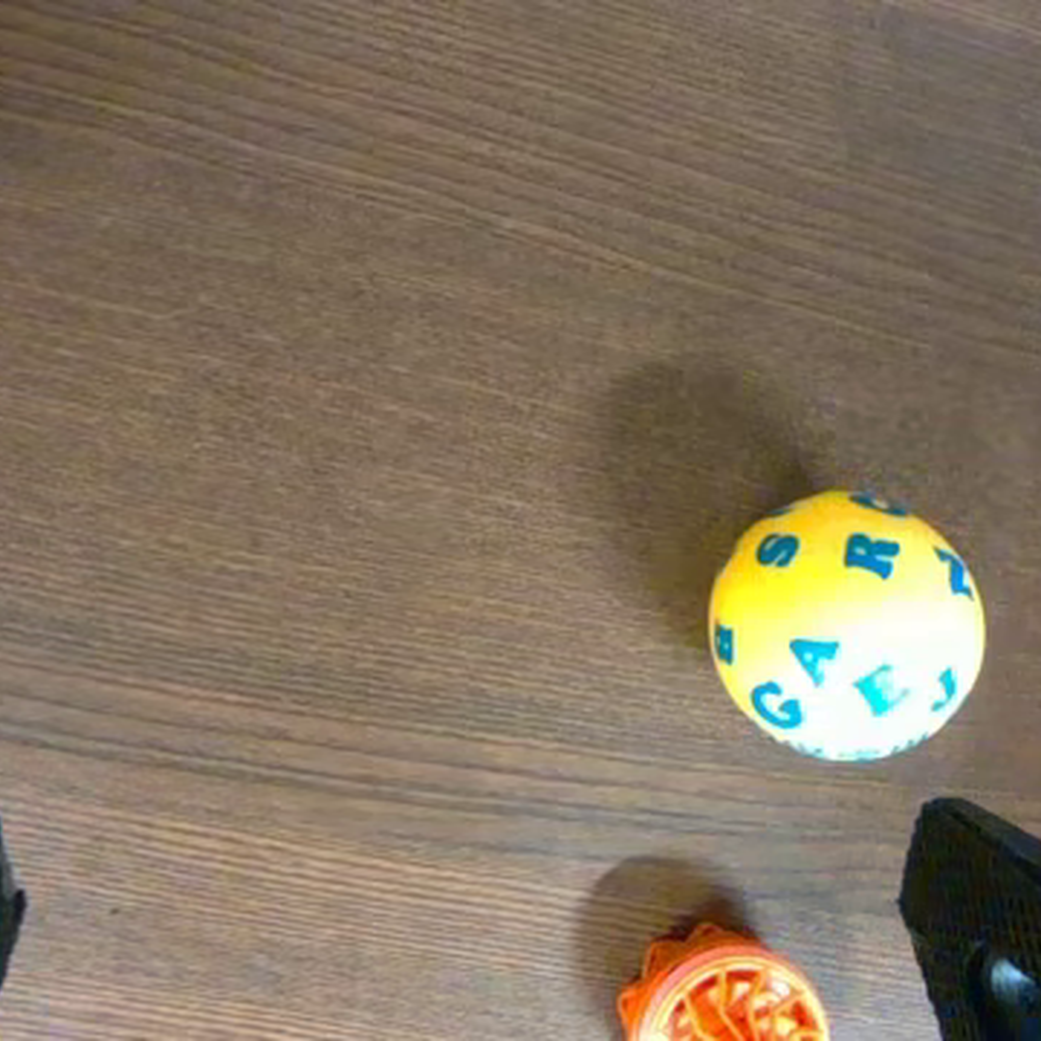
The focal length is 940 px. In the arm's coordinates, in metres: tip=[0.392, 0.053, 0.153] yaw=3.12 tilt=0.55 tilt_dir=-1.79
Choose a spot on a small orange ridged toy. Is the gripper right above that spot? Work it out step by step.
Small orange ridged toy: at (718, 993)
Going straight down, the gripper lands at: (392, 696)
Gap right in the picture ~ 0.084 m
Gap up in the picture ~ -0.074 m
Picture right, in the arm's axes = (cos(yaw), sin(yaw)) = (cos(3.12), sin(3.12)) = (-1.000, 0.022)
Picture up, in the arm's axes = (-sin(yaw), cos(yaw)) = (-0.022, -1.000)
Move = gap right * picture right + gap up * picture up = 0.084 * (-1.000, 0.022) + (-0.074) * (-0.022, -1.000) = (-0.082, 0.076) m
Target = tip + move = (0.392, 0.053) + (-0.082, 0.076) = (0.310, 0.129) m
Distance to move = sqrt((-0.082)**2 + 0.076**2) = 0.112 m
Lined up (within 0.02 m)? 0.112 >= 0.02, so no
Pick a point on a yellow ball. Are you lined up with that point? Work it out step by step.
Yellow ball: at (848, 617)
Going straight down, the gripper lands at: (392, 696)
Gap right in the picture ~ 0.100 m
Gap up in the picture ~ 0.023 m
Picture right, in the arm's axes = (cos(yaw), sin(yaw)) = (cos(3.12), sin(3.12)) = (-1.000, 0.022)
Picture up, in the arm's axes = (-sin(yaw), cos(yaw)) = (-0.022, -1.000)
Move = gap right * picture right + gap up * picture up = 0.100 * (-1.000, 0.022) + 0.023 * (-0.022, -1.000) = (-0.101, -0.021) m
Target = tip + move = (0.392, 0.053) + (-0.101, -0.021) = (0.291, 0.032) m
Distance to move = sqrt((-0.101)**2 + (-0.021)**2) = 0.103 m
Lined up (within 0.02 m)? 0.103 >= 0.02, so no
